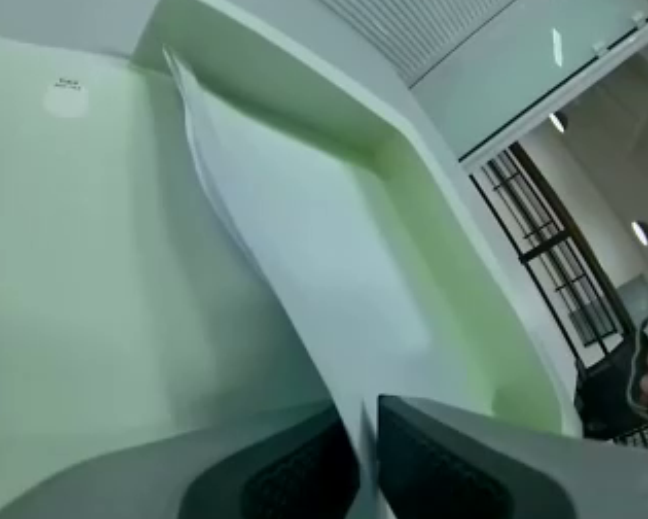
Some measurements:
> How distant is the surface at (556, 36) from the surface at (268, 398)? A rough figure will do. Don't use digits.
one hundred eighty-eight centimetres
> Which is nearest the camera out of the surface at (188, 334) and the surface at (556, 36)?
the surface at (188, 334)
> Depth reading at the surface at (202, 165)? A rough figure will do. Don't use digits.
fifteen centimetres
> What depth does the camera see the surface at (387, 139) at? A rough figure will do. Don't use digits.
twenty-three centimetres
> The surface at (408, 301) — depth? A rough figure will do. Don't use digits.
twenty centimetres
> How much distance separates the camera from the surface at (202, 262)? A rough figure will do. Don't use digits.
thirteen centimetres
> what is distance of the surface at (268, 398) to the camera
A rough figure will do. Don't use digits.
thirteen centimetres
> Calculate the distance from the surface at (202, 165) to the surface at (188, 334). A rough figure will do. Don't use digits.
eight centimetres
